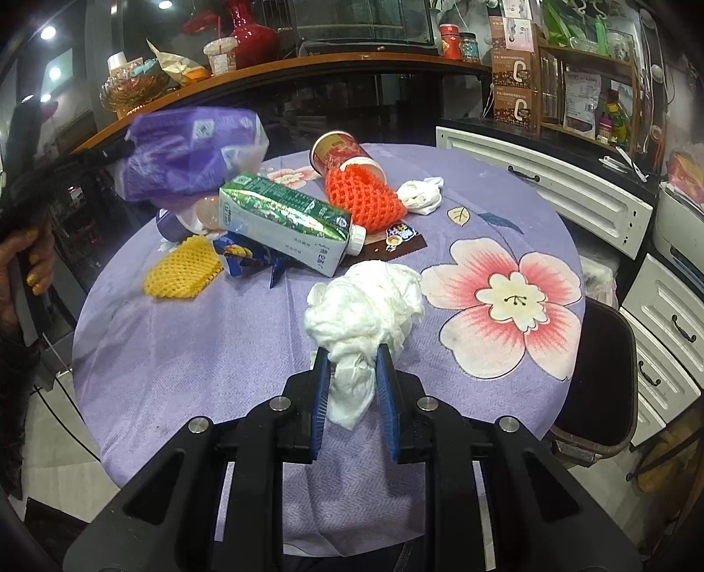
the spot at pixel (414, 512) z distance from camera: 9.5 centimeters.
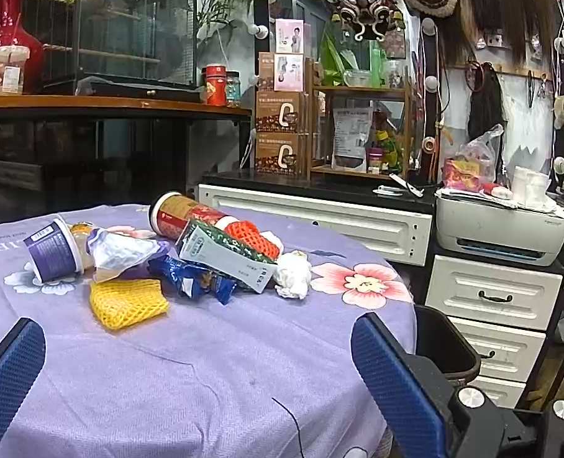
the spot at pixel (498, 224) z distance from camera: 91.7 centimeters.
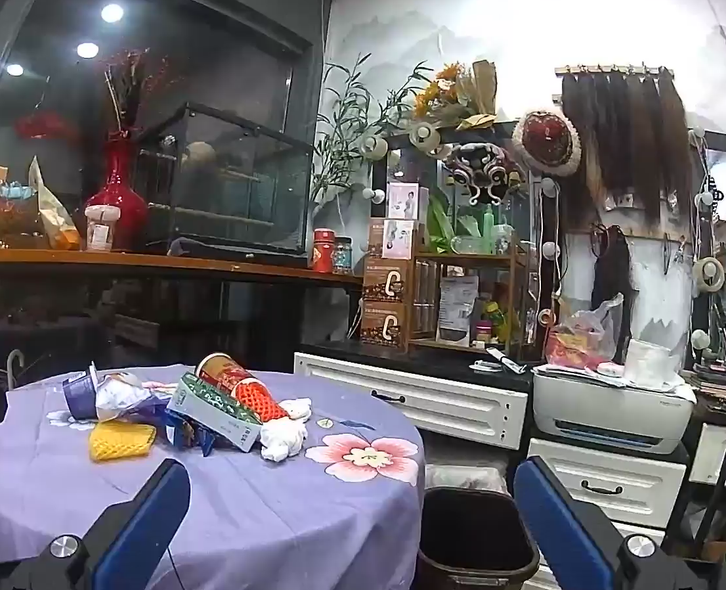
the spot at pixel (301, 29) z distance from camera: 181.9 centimeters.
